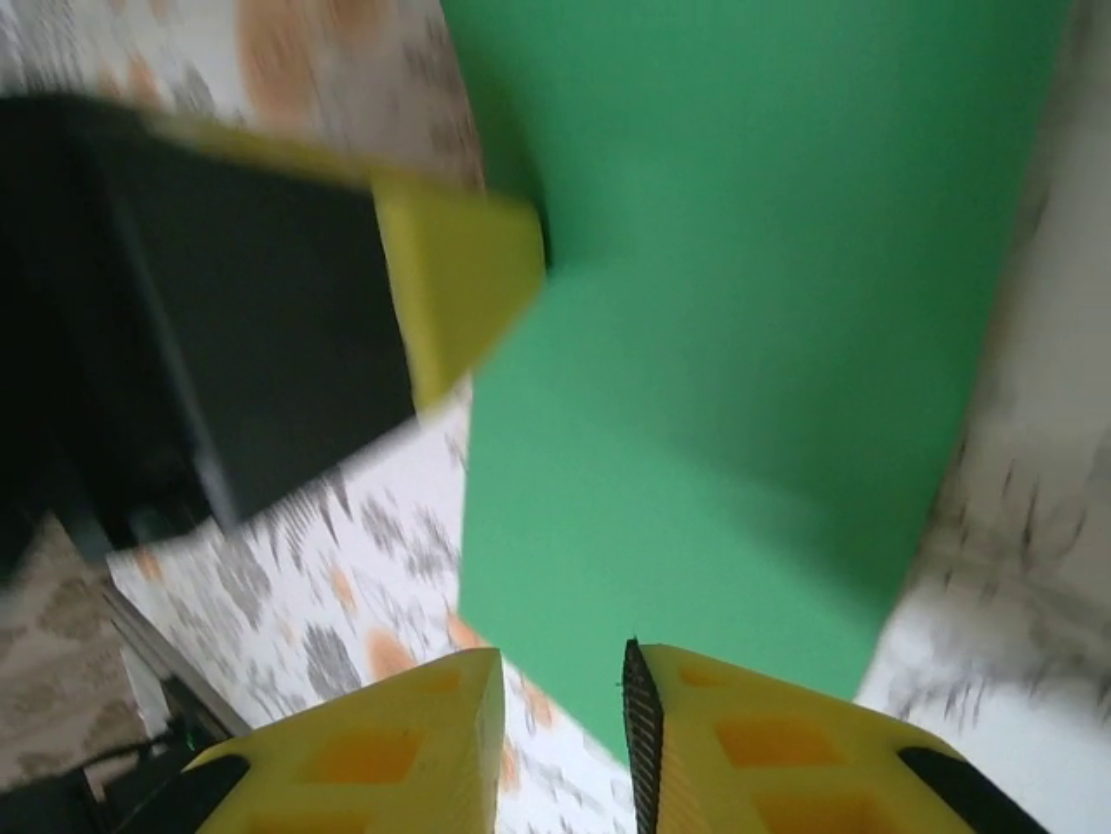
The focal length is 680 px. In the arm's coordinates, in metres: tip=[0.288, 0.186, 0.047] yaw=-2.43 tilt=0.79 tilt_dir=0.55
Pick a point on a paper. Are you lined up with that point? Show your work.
Paper: at (747, 315)
Going straight down, the gripper lands at: (720, 566)
Offset right in the image ≈ 0.002 m
Offset up in the image ≈ 0.044 m
Image right, in the arm's axes = (cos(yaw), sin(yaw)) = (cos(-2.43), sin(-2.43)) = (-0.757, -0.653)
Image up, in the arm's axes = (-sin(yaw), cos(yaw)) = (0.653, -0.757)
Move = offset right × image right + offset up × image up = 0.002 × (-0.757, -0.653) + 0.044 × (0.653, -0.757) = (0.027, -0.035) m
Target = tip + move = (0.288, 0.186) + (0.027, -0.035) = (0.315, 0.151) m
Length of the move = √(0.027² + (-0.035)²) = 0.044 m
Lined up (within 0.02 m)? 0.044 ≥ 0.02, so no
